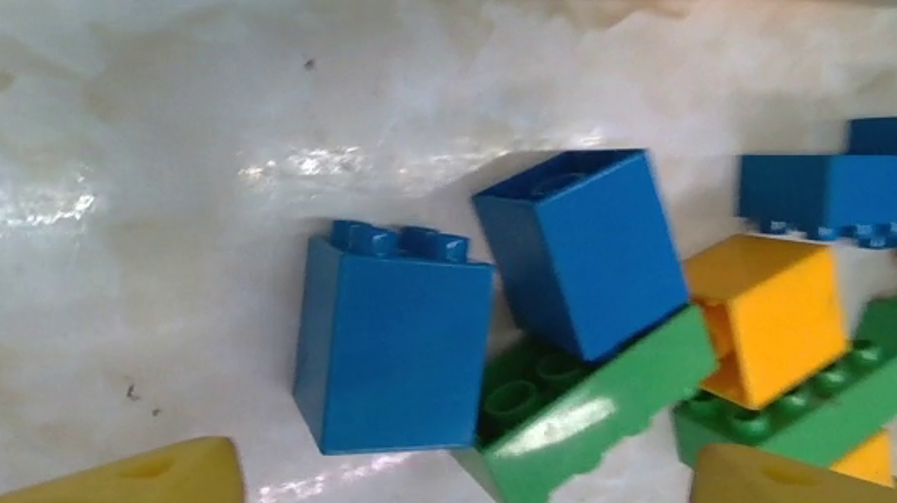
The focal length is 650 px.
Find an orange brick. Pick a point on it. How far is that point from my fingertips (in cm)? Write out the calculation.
Where the fingertips would meet: pixel (467, 473), depth ~ 9.4 cm
Orange brick: pixel (763, 319), depth ~ 16.4 cm
Forward = object depth - fingertip depth = 16.4 - 9.4 = 7.0 cm
Right of the fingertips ~ 7.7 cm
Down from the fingertips ~ -1.4 cm
Distance = sqrt(forward**2 + right**2 + down**2) = sqrt(7.0**2 + 7.7**2 + (-1.4)**2) = 10.5 cm
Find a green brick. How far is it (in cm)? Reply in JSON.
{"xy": [593, 405], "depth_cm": 14.5}
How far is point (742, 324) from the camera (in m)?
0.16
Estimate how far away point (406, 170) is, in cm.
15.3
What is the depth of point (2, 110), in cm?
11.9
